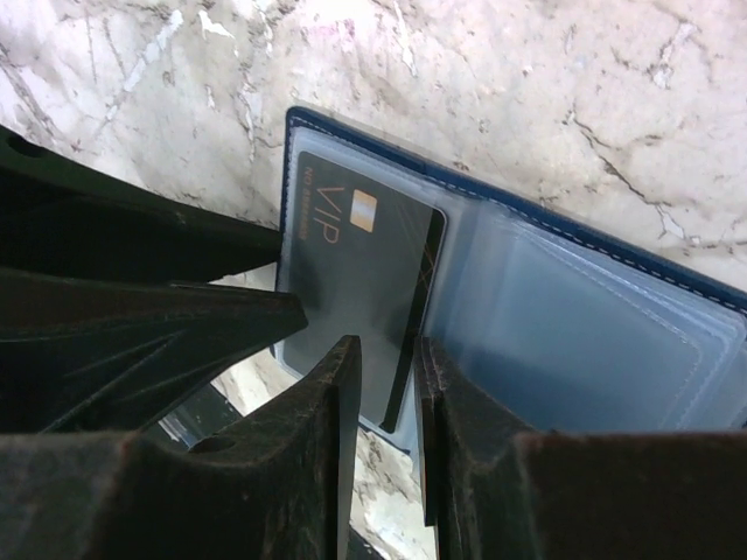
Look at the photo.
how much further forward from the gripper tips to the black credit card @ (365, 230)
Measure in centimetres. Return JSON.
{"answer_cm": 2.9}
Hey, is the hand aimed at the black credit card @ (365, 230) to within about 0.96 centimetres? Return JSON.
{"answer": false}
